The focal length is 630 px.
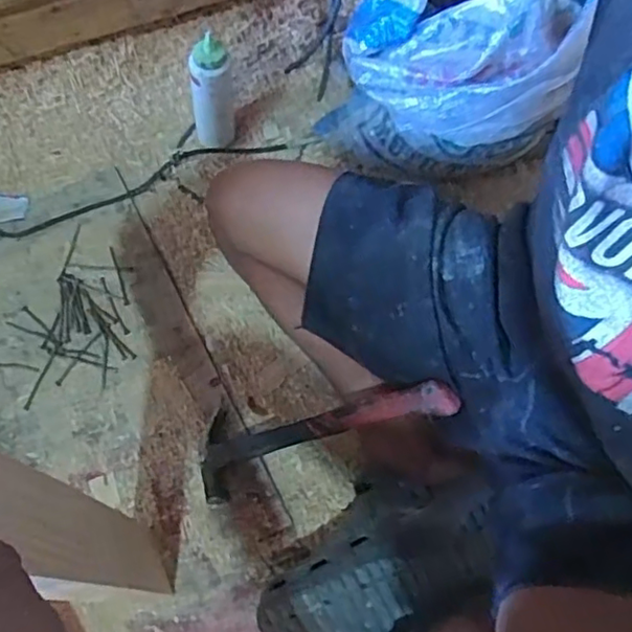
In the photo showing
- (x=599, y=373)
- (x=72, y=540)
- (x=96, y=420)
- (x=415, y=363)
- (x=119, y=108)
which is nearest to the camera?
(x=599, y=373)

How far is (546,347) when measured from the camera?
49.5cm

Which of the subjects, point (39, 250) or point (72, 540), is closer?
point (72, 540)

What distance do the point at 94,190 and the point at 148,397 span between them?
0.306m

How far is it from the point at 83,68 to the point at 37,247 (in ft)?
0.920

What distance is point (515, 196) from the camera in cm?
89.4

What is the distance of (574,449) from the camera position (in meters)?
0.468

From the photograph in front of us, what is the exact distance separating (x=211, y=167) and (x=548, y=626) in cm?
71.6

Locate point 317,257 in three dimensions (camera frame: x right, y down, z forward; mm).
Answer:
(-2, -60, 666)

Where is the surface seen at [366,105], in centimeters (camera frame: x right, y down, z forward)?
(6.1, -27.3, 85.2)

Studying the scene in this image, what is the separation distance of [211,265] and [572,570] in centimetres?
55.7

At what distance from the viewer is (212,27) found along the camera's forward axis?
95.6cm

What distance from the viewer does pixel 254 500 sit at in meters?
0.699

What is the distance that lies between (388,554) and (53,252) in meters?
0.557

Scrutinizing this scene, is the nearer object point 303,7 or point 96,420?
point 96,420

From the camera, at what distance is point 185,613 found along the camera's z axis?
649 mm

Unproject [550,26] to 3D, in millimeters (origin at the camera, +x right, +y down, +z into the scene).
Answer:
(222, -280, 668)

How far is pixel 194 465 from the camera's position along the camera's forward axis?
70.9cm

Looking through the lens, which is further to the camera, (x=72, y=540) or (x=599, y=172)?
(x=72, y=540)

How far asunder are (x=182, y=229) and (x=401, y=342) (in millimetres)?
368

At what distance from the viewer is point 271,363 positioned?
776mm

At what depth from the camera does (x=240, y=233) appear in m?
0.715

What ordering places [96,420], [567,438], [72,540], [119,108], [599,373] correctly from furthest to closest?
1. [119,108]
2. [96,420]
3. [567,438]
4. [72,540]
5. [599,373]
